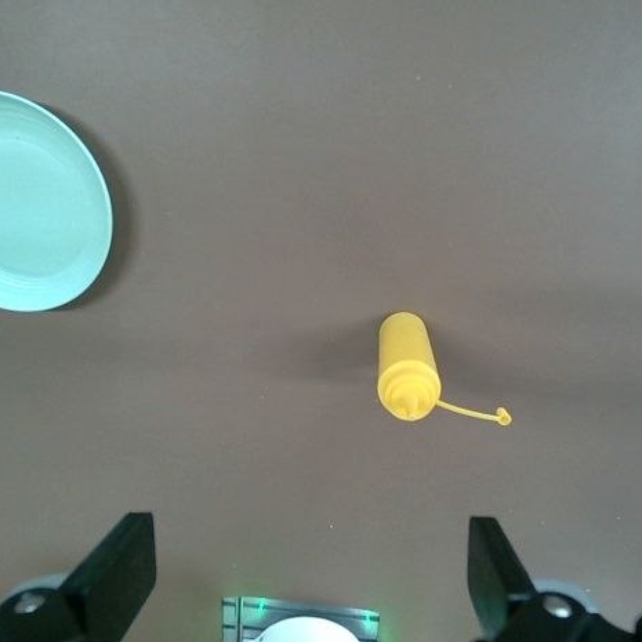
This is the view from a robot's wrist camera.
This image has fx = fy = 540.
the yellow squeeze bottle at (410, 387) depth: 395 millimeters
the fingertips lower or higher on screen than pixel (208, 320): lower
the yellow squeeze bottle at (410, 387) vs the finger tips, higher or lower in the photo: higher
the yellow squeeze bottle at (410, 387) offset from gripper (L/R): 57 millimeters right
